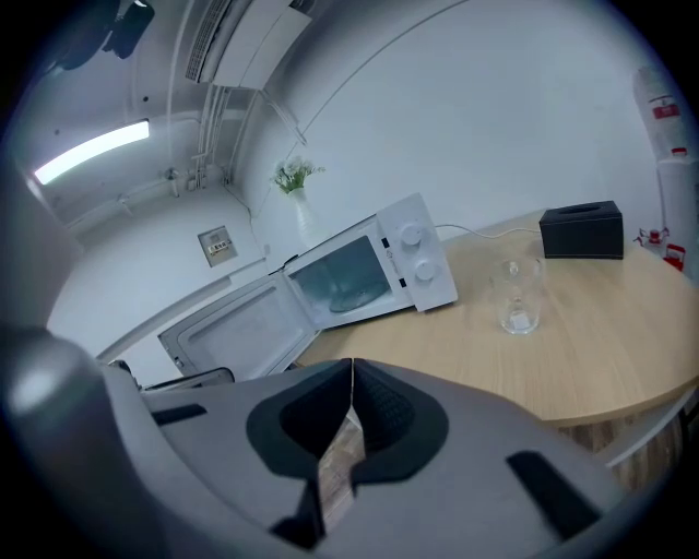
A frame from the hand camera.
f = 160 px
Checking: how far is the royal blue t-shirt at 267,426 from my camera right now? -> Can't see any royal blue t-shirt.
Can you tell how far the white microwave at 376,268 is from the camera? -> About 680 millimeters.
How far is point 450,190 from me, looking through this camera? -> About 837 millimeters.
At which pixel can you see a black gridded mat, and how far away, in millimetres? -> Black gridded mat not found.
